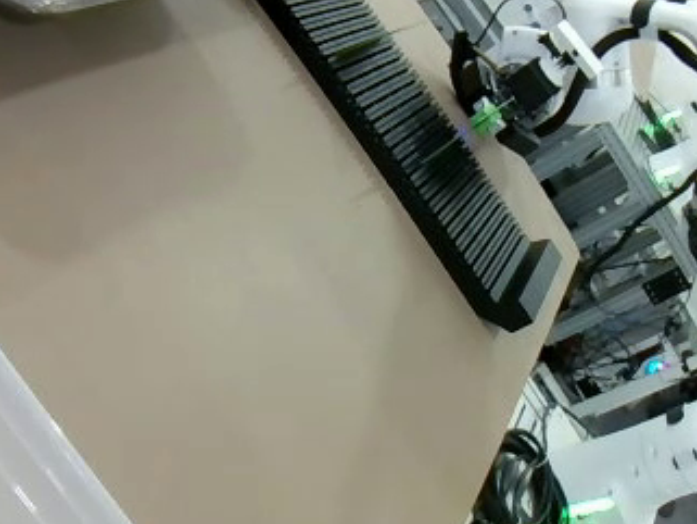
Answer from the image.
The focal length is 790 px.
The scene depth at the spot at (29, 479) is 29.3 cm.
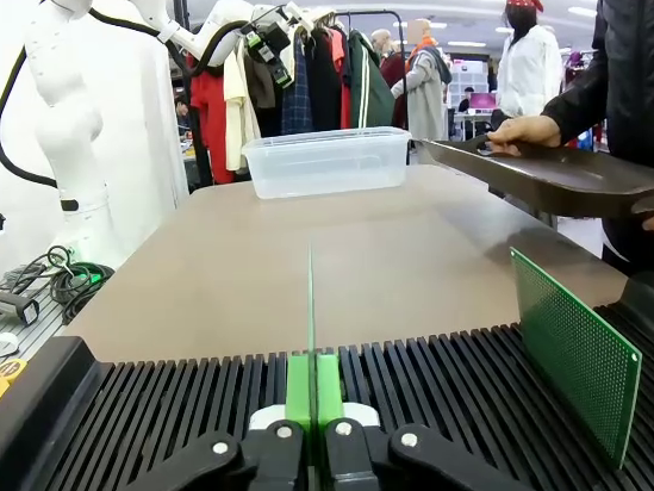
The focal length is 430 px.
The scene depth at the spot at (128, 292) is 43.3 cm.
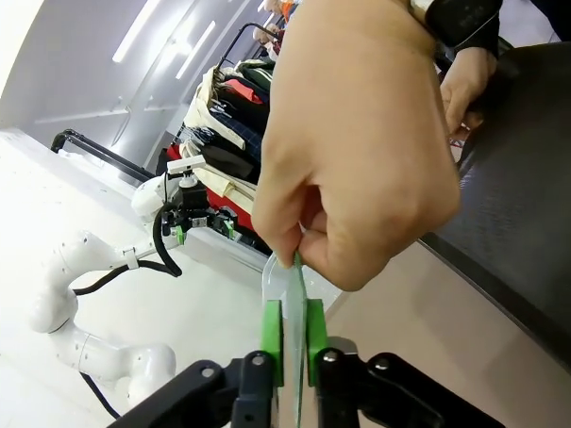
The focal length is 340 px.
The scene depth at the spot at (157, 304) is 180.4 cm.
